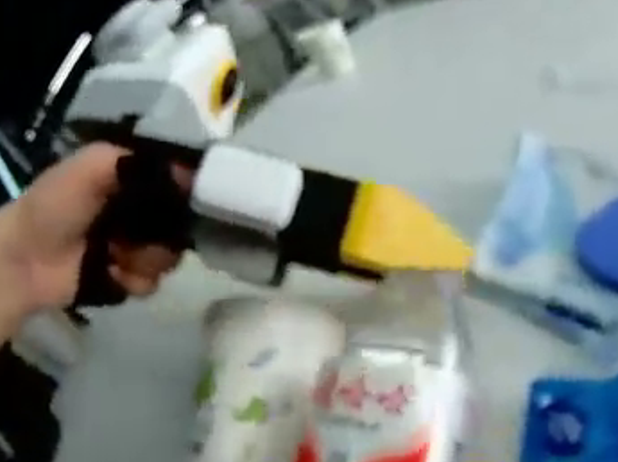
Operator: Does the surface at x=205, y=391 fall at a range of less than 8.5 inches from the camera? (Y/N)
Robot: Y
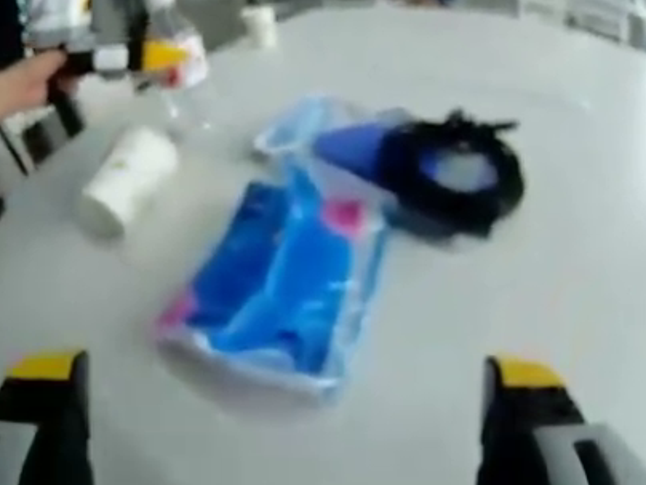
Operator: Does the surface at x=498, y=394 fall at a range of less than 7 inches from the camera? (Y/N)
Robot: Y
